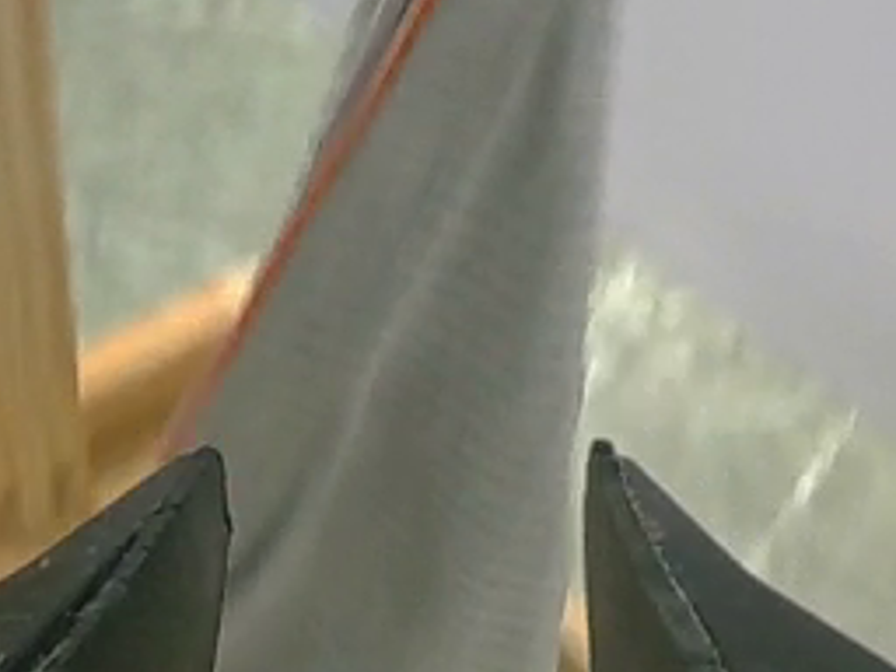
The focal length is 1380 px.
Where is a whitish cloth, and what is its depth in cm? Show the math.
Location: (393, 407)
Endpoints: (213, 390), (577, 411)
Span in pixels = √((577 − 213)² + (411 − 390)²) = 365 px
Actual span ≈ 7.2 cm
Distance = focal length × actual span / span in pixels = 1380 × 7.2 / 365 = 27.2 cm
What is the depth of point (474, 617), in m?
0.303
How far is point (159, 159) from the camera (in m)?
0.648
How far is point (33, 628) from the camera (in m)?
0.095
